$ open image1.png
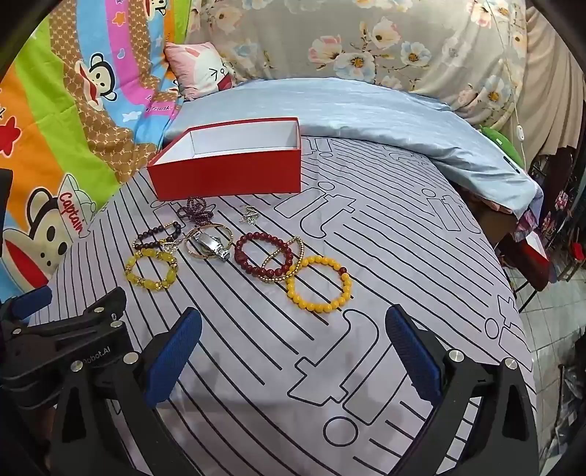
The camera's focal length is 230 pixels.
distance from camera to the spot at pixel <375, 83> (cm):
94.7
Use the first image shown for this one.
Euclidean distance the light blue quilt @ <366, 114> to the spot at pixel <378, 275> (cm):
55.1
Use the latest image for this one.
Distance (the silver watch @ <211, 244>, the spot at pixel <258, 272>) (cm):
6.2
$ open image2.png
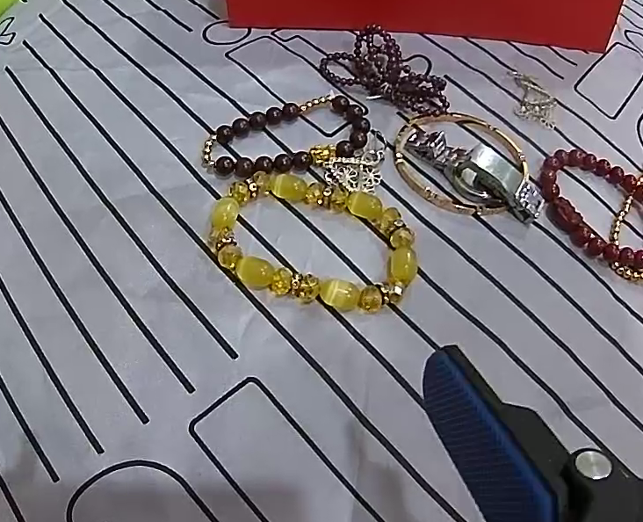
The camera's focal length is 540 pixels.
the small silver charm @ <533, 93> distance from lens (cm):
25.6
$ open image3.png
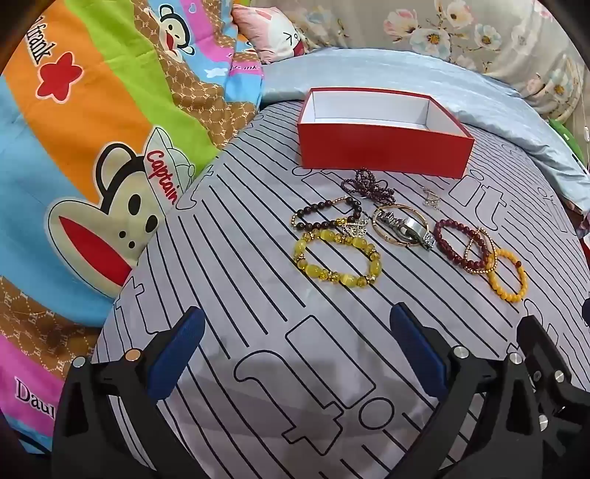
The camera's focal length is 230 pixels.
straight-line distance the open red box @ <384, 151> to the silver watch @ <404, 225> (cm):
10.3
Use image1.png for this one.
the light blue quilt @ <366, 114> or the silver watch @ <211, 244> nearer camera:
silver watch
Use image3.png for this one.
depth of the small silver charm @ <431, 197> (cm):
23.2
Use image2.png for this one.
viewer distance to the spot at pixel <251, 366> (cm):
18.1
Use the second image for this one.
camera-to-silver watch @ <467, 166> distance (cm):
21.6
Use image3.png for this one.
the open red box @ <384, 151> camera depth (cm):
24.4
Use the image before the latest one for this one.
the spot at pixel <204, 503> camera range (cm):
15.6
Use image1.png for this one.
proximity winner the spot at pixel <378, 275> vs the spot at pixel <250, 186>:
spot at pixel <378, 275>
